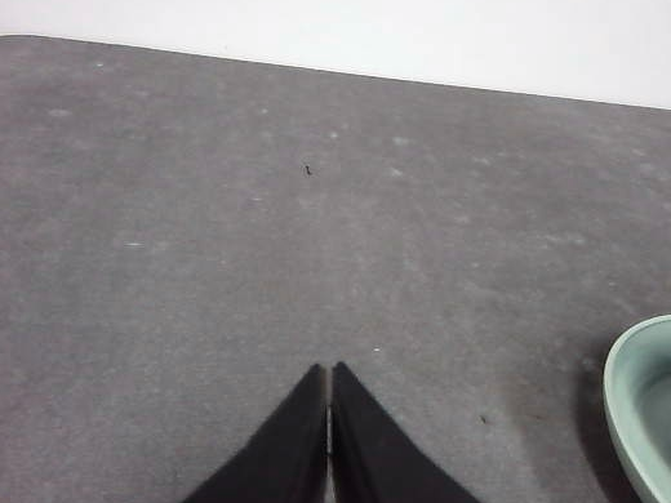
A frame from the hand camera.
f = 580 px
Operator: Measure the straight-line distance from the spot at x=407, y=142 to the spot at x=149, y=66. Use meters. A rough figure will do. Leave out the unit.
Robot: 0.29
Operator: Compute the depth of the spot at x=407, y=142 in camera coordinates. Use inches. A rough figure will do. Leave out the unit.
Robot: 22
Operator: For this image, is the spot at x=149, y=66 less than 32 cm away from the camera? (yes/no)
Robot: no
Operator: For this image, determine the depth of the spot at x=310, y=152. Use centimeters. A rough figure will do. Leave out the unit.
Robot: 50
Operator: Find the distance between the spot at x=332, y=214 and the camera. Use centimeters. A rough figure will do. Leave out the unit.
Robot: 42
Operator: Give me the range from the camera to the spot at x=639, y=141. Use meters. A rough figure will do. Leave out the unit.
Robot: 0.66
